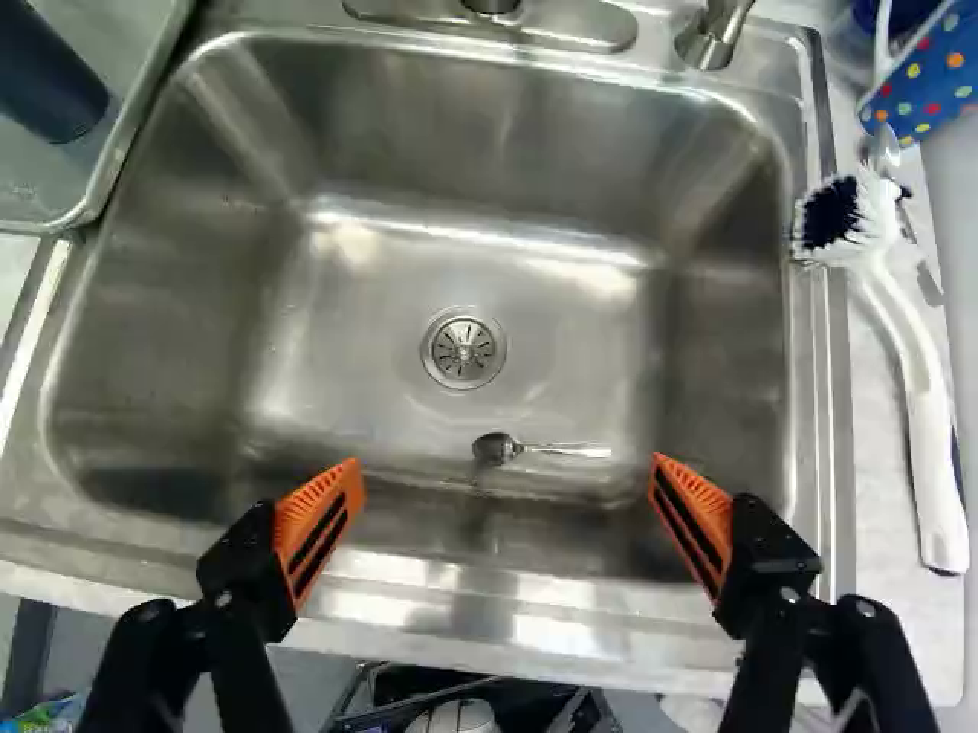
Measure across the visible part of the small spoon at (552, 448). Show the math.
True size ≈ 16.5 cm
Endpoints: (472, 448), (608, 448)
Size in the image = 608 - 472 = 136 px
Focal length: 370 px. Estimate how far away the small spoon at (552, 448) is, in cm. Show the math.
Distance = focal length × true size / size in the image = 370 × 16.5 / 136 = 44.9 cm
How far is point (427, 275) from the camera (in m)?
0.486
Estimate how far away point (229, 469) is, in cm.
38.7
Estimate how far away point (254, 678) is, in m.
0.084
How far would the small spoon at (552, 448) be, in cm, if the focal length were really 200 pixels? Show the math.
Distance = focal length × true size / size in the image = 200 × 16.5 / 136 = 24.3 cm
